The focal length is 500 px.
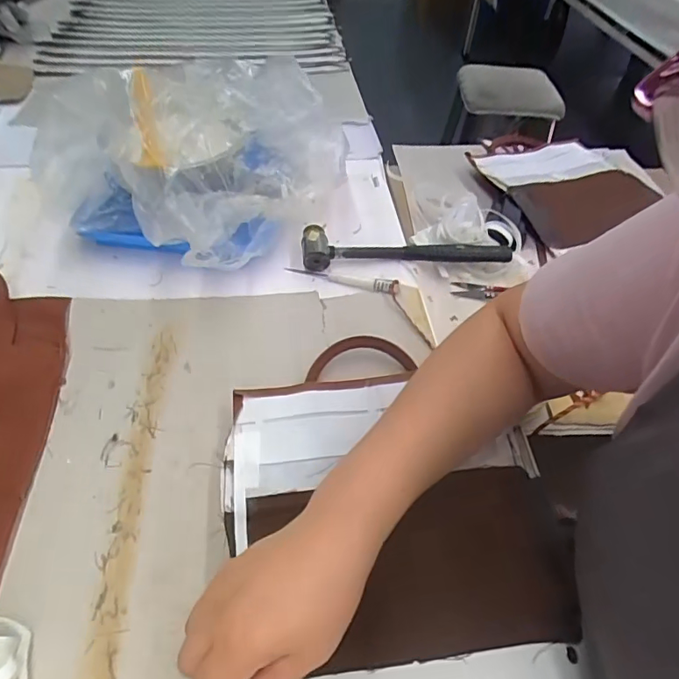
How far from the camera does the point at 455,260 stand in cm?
58.4

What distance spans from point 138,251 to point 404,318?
304mm

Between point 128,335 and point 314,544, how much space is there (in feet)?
1.022

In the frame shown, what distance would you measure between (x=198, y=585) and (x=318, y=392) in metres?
0.172

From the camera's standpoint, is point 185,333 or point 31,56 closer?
point 185,333

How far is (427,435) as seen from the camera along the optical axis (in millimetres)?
334

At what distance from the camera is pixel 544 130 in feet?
5.387

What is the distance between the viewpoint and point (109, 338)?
0.492 metres

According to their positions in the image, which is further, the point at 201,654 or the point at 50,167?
the point at 50,167

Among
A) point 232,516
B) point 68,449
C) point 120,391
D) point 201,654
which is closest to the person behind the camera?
point 201,654

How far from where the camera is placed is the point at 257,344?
1.653ft

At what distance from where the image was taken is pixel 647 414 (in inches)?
9.55

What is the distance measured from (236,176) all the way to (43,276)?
23.5cm

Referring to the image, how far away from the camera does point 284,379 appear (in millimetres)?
484

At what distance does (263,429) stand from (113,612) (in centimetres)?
16.0

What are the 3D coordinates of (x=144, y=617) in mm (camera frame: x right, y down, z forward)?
(-131, 186, 337)

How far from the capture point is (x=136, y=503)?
0.388 meters

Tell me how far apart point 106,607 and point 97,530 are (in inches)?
2.19

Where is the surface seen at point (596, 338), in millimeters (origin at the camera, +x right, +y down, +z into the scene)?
(163, -1, 317)

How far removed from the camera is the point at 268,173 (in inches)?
21.43

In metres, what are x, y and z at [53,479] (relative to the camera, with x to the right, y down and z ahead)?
(-0.220, 0.108, 0.390)

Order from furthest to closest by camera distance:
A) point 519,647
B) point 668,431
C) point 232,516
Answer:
1. point 232,516
2. point 519,647
3. point 668,431
